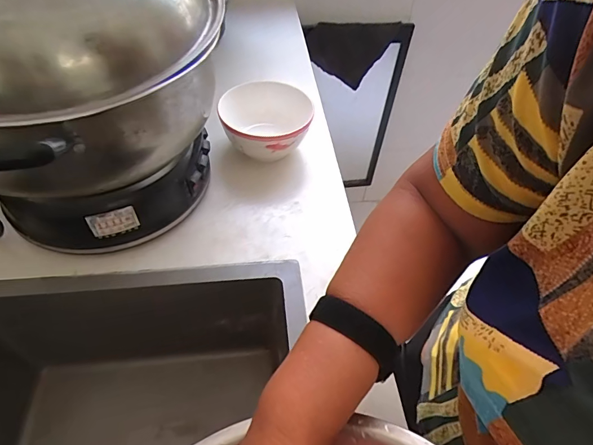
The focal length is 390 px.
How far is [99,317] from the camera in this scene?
0.47m

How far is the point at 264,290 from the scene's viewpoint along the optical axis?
0.47 meters

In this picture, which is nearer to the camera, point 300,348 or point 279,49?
point 300,348

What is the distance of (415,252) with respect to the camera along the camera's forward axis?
0.951 ft

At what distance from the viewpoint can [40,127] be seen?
0.968 ft

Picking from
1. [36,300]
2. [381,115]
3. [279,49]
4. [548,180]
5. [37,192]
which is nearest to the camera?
[548,180]

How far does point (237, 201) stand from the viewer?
0.53m

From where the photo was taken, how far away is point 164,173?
43.7 cm

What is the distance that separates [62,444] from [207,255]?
301mm

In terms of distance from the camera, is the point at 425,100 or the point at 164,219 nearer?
the point at 164,219

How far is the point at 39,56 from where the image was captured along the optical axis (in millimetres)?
303

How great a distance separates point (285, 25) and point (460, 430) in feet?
2.63

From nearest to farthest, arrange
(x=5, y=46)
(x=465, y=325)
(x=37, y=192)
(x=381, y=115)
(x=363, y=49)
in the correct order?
(x=465, y=325)
(x=5, y=46)
(x=37, y=192)
(x=363, y=49)
(x=381, y=115)

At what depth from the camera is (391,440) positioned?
258mm

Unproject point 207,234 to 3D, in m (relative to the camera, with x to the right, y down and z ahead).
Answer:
(-0.112, 0.015, 0.491)

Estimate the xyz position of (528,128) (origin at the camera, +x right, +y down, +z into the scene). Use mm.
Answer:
(126, -51, 211)

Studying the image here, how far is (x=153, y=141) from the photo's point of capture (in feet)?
1.21

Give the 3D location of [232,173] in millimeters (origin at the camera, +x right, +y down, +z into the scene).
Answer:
(-91, -69, 555)

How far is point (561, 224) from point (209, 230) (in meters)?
0.39

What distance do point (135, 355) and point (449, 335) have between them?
0.42m

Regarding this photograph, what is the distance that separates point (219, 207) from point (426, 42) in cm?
83.8

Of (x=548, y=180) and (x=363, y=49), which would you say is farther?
(x=363, y=49)

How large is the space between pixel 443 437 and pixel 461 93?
3.696 ft
